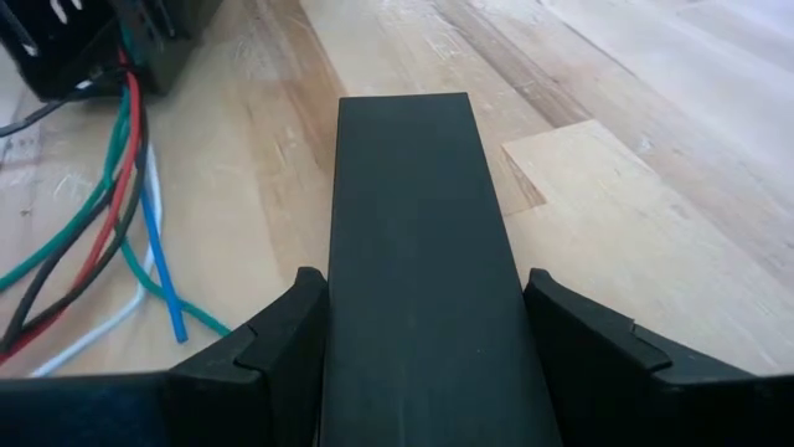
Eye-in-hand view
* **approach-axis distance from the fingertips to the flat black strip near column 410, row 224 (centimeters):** 0.5
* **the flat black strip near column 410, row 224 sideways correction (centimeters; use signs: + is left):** 0.7
